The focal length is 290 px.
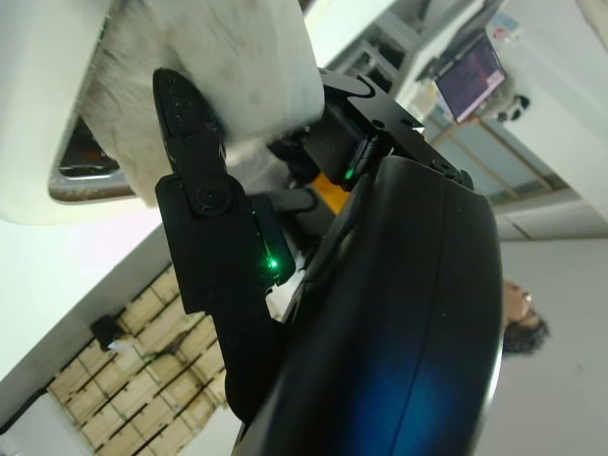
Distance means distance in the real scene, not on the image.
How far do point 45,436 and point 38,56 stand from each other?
4.40m

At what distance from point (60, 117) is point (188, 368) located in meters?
3.99

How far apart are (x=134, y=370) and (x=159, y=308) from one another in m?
0.69

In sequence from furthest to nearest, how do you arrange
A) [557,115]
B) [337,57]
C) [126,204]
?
1. [557,115]
2. [337,57]
3. [126,204]

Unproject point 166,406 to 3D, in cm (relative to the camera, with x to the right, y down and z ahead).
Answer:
(-142.0, 184.1, 299.9)

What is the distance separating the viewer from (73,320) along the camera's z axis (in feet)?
8.65

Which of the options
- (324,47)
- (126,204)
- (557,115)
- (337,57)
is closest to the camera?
(126,204)

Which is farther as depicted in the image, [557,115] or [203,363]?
[203,363]

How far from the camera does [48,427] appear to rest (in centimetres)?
289.5

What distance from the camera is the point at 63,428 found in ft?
9.60

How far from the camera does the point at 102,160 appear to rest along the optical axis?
14.0cm

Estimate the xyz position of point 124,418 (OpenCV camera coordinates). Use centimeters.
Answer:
(-187.2, 198.1, 299.0)

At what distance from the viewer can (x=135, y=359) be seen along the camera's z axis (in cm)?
311.2

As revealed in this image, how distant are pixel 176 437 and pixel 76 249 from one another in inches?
133.62

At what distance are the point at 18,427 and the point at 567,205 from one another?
6.33 metres

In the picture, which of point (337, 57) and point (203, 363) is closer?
point (337, 57)

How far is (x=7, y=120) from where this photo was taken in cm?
8.4

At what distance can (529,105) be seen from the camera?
2.80 m

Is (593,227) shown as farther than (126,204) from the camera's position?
Yes

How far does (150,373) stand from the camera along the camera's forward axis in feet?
10.11

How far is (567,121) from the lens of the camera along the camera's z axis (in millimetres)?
2631

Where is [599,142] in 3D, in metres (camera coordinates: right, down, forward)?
(2.506, -0.721, 2.526)

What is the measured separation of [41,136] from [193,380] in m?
3.95
